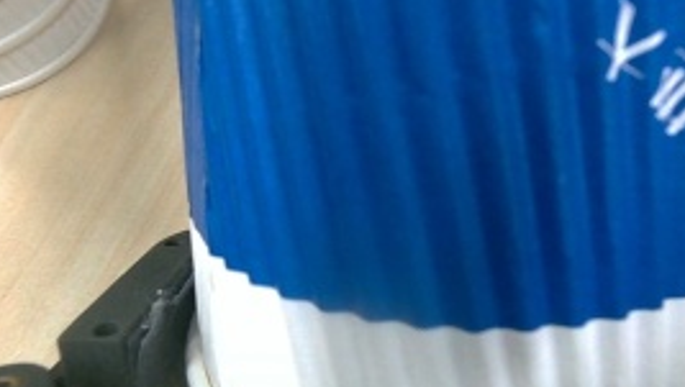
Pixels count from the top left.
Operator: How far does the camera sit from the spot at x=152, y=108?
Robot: Around 6.6 inches.
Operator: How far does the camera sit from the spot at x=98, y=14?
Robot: Around 7.0 inches.
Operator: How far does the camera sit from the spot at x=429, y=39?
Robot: Around 1.7 inches.
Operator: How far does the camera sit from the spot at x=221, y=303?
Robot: Around 2.4 inches.
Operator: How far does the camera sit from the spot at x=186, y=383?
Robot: Around 3.0 inches.
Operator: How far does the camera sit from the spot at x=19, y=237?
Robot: Around 6.0 inches.
